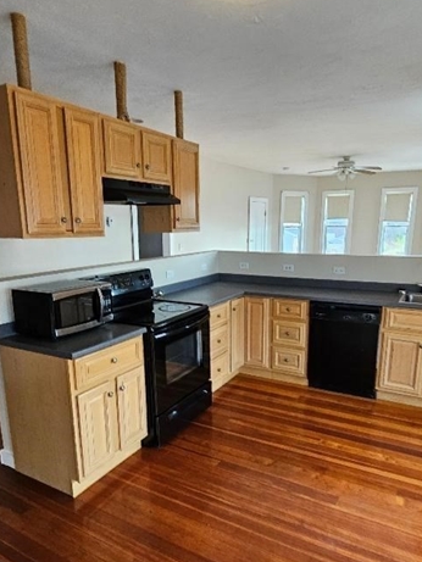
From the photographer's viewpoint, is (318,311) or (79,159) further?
(318,311)

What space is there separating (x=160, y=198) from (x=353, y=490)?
2.47 metres

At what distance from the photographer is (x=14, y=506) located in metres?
2.28

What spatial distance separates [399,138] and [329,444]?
434 cm

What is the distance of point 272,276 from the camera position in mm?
4543

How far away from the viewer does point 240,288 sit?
437 cm

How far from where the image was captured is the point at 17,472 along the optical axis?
2.62m

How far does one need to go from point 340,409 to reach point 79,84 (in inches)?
134

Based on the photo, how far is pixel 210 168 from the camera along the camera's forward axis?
24.5 ft

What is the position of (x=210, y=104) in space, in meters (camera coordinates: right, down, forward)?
(0.01, -1.57, 3.95)

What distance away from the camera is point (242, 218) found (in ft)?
28.7

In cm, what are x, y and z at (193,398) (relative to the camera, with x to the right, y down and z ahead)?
(-14, 97, 323)

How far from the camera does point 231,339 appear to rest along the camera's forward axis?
3.91 meters

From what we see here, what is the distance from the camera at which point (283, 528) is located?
6.62ft

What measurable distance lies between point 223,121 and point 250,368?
8.76 feet

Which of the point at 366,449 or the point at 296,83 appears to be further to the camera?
the point at 296,83

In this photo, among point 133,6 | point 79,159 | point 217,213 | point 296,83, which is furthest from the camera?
point 217,213

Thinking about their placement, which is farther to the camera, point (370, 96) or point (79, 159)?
point (370, 96)

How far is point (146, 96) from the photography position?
12.2 ft

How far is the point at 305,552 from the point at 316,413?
5.06 feet

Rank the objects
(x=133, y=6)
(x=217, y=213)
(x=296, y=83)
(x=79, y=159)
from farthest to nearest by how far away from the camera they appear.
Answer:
(x=217, y=213), (x=296, y=83), (x=79, y=159), (x=133, y=6)

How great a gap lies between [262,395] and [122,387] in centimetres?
158

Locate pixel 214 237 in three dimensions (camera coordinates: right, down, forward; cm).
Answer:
(8, -75, 768)
